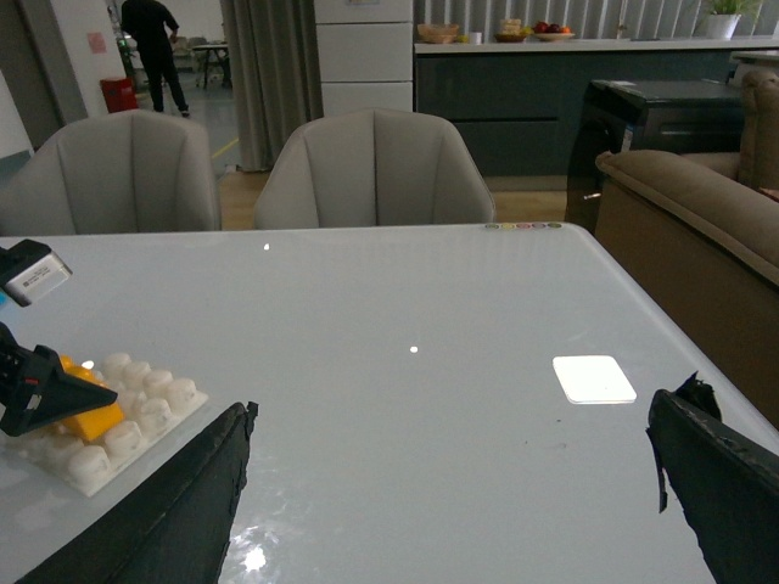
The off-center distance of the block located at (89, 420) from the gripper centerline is 25.3 cm to the left.
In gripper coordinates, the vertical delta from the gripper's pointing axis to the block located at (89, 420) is 21.2 cm down.
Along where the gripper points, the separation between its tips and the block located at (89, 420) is 21.1 cm.
